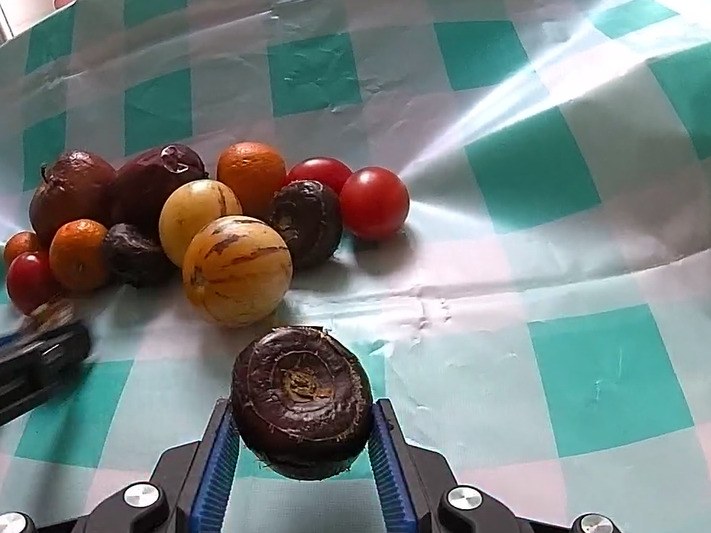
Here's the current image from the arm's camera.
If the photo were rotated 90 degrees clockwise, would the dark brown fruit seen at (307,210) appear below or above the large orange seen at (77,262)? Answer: Below
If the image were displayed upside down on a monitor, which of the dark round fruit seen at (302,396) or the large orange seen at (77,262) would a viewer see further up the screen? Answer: The dark round fruit
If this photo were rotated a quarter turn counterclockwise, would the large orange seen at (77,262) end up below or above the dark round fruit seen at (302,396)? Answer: Below
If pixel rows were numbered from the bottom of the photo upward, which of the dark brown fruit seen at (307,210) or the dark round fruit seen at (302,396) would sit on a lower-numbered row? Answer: The dark round fruit
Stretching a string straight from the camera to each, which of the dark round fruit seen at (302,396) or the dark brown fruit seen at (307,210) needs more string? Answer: The dark brown fruit
